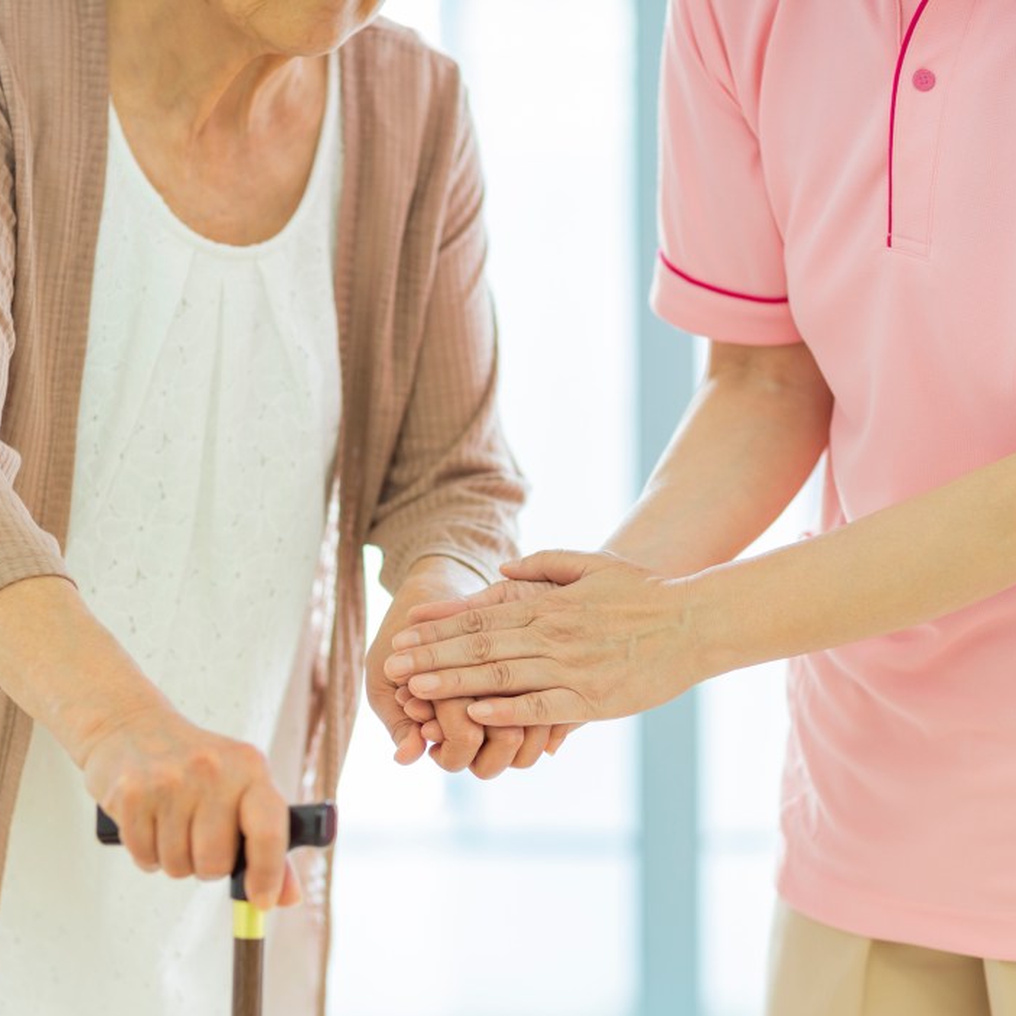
If I'm looking through this camera, how far away is the black grip on cane? Give it in m. Number only. Answer: 1.41
How long is the black grip on cane? Give it in m. Number only. Answer: 0.13
